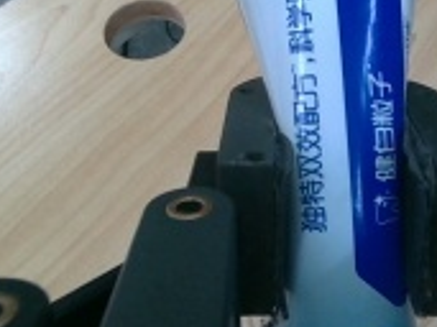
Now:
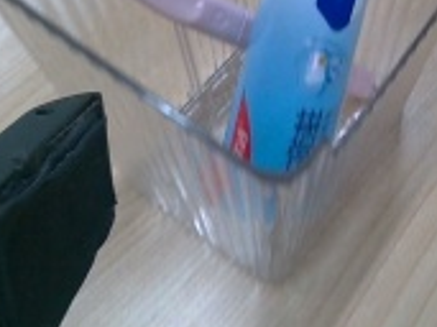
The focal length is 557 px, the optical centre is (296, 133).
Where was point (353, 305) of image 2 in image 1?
out of view
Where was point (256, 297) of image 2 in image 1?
out of view
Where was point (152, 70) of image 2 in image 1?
out of view
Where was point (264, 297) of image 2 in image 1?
out of view
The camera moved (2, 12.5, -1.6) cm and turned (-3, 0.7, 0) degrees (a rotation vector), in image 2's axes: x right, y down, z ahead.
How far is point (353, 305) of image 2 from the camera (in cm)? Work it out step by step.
Match in image 1: out of view, so can't triangulate
Depth ≈ 20.2 cm
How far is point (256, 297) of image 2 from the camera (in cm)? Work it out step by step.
Match in image 1: out of view, so can't triangulate
Depth ≈ 20.2 cm
